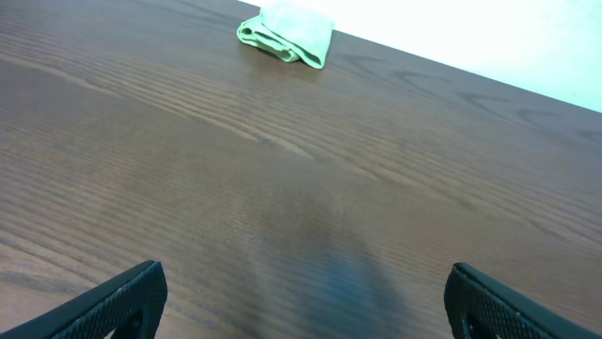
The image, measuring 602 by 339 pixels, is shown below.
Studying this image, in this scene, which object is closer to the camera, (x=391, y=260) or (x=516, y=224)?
(x=391, y=260)

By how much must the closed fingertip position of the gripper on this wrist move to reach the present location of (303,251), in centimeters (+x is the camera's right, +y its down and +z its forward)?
(0.1, 3.2, 15.3)

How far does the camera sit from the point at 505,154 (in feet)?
1.32

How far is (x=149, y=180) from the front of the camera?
265 millimetres

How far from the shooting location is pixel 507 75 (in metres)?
0.57

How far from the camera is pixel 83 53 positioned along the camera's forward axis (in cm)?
36.9

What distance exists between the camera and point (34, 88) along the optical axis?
31.3cm

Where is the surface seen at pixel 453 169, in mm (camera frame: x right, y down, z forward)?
(177, 0, 358)

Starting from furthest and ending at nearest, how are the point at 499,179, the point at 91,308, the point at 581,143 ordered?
the point at 581,143
the point at 499,179
the point at 91,308

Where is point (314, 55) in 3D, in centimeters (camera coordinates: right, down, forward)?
(1.6, -16.6, 44.0)

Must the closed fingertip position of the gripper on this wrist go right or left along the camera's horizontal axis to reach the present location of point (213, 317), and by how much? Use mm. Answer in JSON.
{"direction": "left", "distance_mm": 59}

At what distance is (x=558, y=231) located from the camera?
0.32m

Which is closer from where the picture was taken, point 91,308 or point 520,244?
point 91,308

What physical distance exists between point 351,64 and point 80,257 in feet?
1.41

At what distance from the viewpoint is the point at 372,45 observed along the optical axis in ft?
1.82

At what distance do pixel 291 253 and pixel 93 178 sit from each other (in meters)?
0.18

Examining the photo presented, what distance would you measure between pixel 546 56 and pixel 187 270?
0.66 metres

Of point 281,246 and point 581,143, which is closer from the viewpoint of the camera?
point 281,246

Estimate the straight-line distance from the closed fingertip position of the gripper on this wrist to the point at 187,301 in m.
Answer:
0.15

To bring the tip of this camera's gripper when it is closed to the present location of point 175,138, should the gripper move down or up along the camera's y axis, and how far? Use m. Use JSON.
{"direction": "up", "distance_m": 0.065}

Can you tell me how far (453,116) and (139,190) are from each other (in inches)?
16.26

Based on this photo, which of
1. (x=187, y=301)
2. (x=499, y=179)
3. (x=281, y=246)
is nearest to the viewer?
(x=187, y=301)

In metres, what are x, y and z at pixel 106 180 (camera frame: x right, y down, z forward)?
(-0.166, 0.009, 0.257)

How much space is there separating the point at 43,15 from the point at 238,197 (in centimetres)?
39.8

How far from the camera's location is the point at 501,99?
0.51m

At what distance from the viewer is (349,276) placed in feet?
0.79

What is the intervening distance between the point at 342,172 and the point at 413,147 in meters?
0.11
